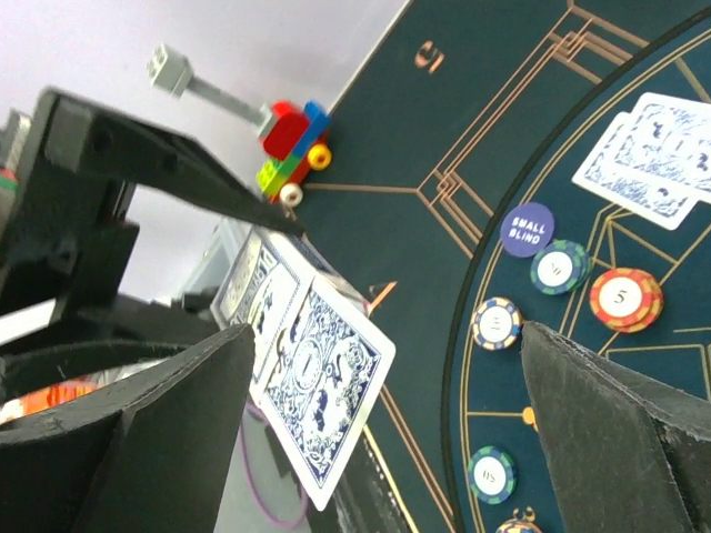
How far apart are the fingertips and the blue-backed card at (659, 202)? Reply in plain English.
Answer: Straight-line range from the fingertips to the blue-backed card at (659, 202): 28.3 cm.
In this image, is the dealt card at (692, 141) less than 80 cm from the tips of the fingers? True or false?
Answer: True
